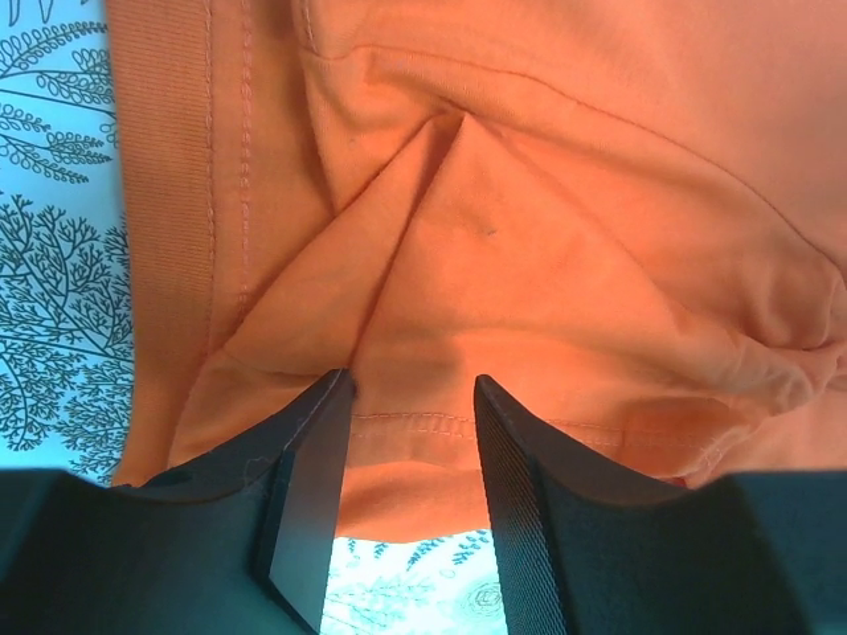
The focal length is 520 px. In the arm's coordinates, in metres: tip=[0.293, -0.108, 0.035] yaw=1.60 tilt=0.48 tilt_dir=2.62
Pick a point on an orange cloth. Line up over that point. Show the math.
Orange cloth: at (577, 201)
Going straight down, the gripper lands at: (403, 374)
Error right in the picture ≈ 0.053 m
Error up in the picture ≈ 0.046 m
Picture right, in the arm's axes = (cos(yaw), sin(yaw)) = (cos(1.60), sin(1.60)) = (-0.029, 1.000)
Picture up, in the arm's axes = (-sin(yaw), cos(yaw)) = (-1.000, -0.029)
Move = error right × picture right + error up × picture up = 0.053 × (-0.029, 1.000) + 0.046 × (-1.000, -0.029) = (-0.048, 0.052) m
Target = tip + move = (0.293, -0.108) + (-0.048, 0.052) = (0.245, -0.056) m
Distance to move = √((-0.048)² + 0.052²) = 0.071 m
Lined up already (within 0.02 m)? 0.071 ≥ 0.02, so no
